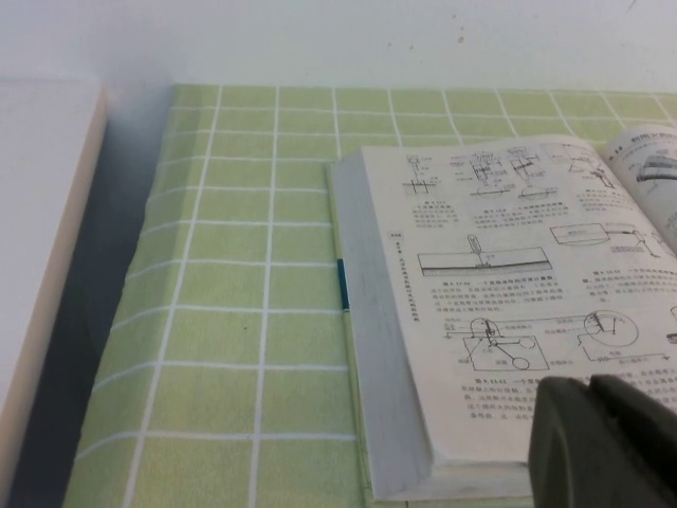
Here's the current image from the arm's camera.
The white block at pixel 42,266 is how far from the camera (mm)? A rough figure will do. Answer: 402 millimetres
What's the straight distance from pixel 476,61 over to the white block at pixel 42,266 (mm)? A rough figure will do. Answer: 388 millimetres
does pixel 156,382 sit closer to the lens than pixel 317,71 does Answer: yes
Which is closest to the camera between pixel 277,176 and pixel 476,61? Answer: pixel 277,176
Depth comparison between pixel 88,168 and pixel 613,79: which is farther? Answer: pixel 613,79
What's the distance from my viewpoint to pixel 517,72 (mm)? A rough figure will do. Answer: 572 millimetres
